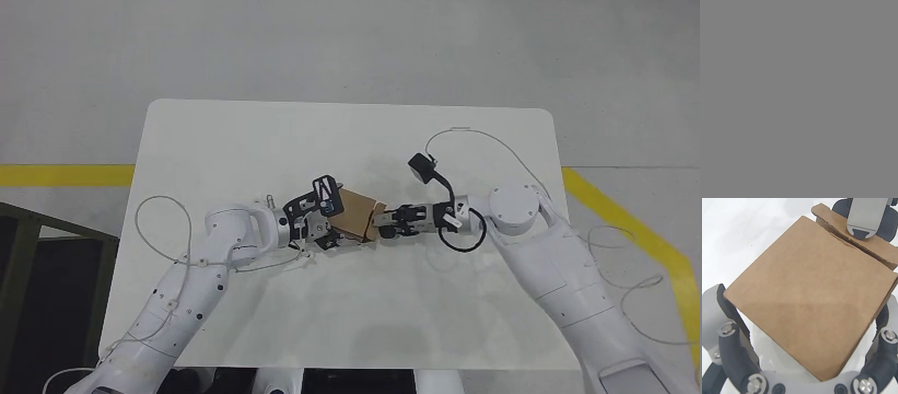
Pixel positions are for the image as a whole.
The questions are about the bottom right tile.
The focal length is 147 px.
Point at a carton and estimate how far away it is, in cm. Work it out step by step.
Pixel: (815, 299)
Opposite edges: (761, 254), (865, 332)
Size in pixels = √((865 - 761)² + (332 - 254)²) = 130 px
True size ≈ 8.5 cm
Distance from the camera = focal length · true size / size in pixels = 147 · 8.5 / 130 = 9.6 cm
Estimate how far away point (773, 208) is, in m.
0.22
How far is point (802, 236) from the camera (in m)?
0.11
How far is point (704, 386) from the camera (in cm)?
6.9
